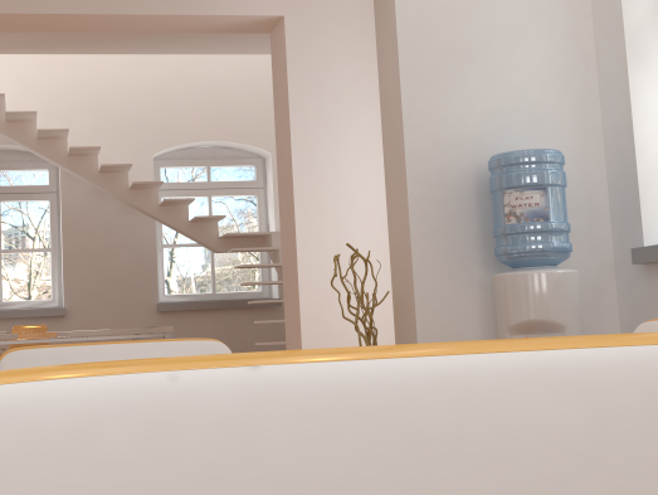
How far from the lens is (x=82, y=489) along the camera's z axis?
0.85m

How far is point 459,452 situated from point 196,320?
11.0 m

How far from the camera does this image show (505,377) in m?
0.93

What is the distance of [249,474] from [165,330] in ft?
29.7

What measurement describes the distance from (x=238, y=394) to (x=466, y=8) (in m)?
5.30

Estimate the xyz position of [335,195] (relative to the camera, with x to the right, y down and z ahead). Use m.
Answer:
(0.04, -0.38, 8.23)

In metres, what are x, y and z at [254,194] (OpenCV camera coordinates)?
(-0.83, -0.59, 12.45)

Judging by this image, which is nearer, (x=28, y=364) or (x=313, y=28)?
(x=28, y=364)

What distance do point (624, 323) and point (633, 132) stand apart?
39.0 inches

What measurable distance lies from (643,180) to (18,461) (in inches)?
208

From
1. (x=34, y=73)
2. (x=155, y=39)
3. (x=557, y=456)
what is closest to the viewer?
(x=557, y=456)

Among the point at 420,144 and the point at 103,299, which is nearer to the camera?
the point at 420,144

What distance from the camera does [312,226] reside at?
321 inches

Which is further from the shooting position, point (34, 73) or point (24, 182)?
point (24, 182)

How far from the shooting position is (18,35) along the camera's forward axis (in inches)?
383

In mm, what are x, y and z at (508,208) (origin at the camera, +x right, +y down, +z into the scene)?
(875, -193, 5530)

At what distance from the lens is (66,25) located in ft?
26.6

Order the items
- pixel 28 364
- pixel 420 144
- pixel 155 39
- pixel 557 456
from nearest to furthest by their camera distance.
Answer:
pixel 557 456
pixel 28 364
pixel 420 144
pixel 155 39

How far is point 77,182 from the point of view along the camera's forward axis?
38.1 ft

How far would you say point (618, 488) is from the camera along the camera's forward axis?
3.09ft

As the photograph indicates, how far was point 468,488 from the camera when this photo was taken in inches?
36.0

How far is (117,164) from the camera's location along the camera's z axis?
10.6m

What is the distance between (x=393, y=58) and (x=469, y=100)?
458 mm
